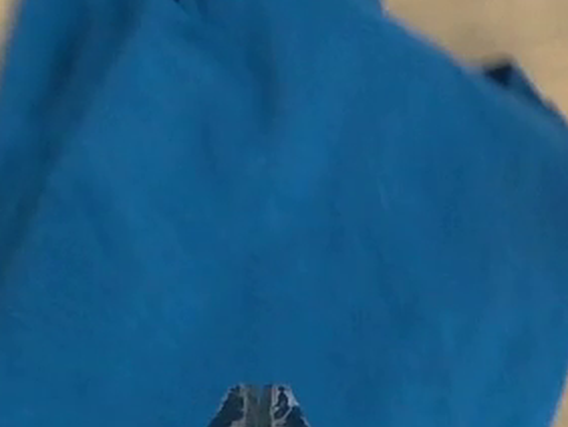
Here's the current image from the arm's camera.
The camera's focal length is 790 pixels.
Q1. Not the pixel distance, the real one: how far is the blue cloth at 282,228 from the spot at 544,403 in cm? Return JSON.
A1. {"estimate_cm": 12.3}

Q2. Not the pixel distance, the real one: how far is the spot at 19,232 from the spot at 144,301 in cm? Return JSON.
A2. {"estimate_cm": 3.8}

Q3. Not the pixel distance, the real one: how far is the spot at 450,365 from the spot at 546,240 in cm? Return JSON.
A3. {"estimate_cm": 6.5}

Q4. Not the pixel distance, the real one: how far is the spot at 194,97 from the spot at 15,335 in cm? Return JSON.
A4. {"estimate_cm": 8.7}

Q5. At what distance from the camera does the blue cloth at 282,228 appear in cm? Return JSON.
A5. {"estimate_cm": 24.6}

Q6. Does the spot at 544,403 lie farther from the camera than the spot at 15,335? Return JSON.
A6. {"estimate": true}

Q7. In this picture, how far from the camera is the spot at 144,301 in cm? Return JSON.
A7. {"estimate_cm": 22.0}

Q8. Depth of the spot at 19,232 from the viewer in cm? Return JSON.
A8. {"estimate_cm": 21.1}

